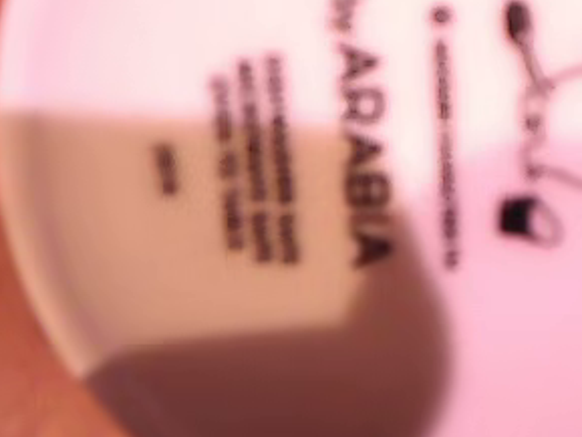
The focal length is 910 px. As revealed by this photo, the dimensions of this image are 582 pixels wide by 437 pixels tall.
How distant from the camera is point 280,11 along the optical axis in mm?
71

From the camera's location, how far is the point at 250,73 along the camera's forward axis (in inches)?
2.81

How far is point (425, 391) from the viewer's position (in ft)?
0.229

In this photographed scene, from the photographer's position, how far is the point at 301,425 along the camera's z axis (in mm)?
72

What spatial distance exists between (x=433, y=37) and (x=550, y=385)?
1.12 inches

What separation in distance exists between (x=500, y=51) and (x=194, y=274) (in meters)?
0.029

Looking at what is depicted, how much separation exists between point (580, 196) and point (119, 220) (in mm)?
36

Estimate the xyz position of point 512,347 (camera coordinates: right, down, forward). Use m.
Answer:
(0.017, 0.010, 0.069)

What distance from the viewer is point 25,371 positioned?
170 mm

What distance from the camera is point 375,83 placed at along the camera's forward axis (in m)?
0.070

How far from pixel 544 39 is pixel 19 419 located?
131mm

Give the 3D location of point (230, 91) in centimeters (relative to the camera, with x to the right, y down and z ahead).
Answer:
(-0.5, -1.0, 7.2)

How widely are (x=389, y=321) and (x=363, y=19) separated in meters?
0.024

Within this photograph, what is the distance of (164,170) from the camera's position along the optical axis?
0.240 ft

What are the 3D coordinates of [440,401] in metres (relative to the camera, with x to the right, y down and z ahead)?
(0.011, 0.014, 0.070)

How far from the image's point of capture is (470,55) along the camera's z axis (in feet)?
0.227

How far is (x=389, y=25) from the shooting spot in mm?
70
